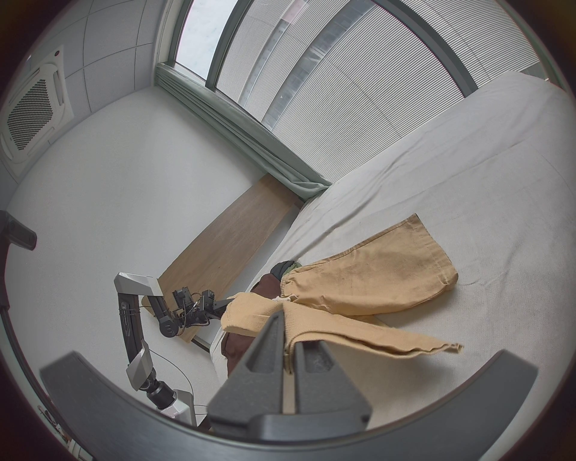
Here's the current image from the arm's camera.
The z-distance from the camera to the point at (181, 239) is 93.6 centimeters.
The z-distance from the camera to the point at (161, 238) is 87.0 centimeters.
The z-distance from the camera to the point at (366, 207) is 55.5 centimeters.
